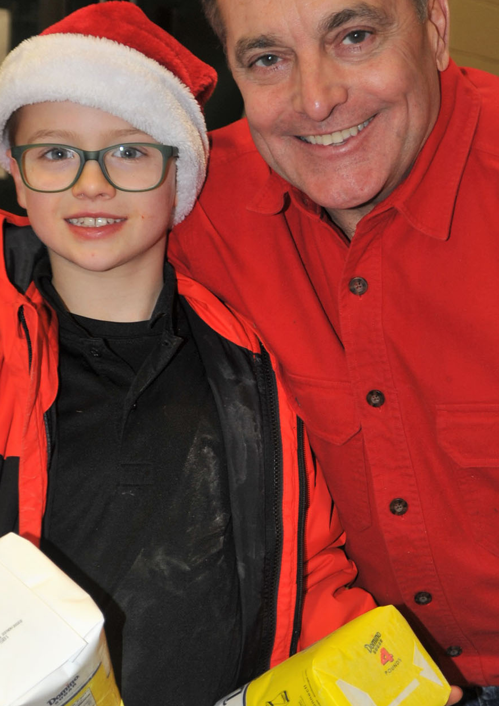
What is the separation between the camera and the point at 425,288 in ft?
4.60

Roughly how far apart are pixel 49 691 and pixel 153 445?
0.36 meters

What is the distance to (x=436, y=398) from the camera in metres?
1.39

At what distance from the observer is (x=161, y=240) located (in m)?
1.36

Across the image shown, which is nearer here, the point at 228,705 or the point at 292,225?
the point at 228,705

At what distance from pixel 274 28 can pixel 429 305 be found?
0.38 metres

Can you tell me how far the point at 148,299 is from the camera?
1.35 metres

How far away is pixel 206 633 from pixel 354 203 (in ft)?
1.78

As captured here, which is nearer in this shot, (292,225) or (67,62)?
(67,62)

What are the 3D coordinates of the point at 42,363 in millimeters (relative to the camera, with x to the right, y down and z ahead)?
(-217, 12, 1234)

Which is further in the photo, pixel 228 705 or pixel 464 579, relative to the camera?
pixel 464 579

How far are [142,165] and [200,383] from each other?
0.25 meters

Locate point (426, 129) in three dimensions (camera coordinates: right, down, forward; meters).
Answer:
(0.22, -0.28, 1.47)

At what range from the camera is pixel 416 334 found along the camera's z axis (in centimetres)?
140

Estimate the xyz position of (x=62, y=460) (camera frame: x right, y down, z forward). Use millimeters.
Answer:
(-198, 115, 1242)

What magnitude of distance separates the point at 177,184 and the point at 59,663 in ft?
2.11

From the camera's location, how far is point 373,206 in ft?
4.76

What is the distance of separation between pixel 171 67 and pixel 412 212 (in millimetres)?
337

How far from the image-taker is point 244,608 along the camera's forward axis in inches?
49.7

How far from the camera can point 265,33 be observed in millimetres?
1406

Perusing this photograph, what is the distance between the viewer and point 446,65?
1.57 metres
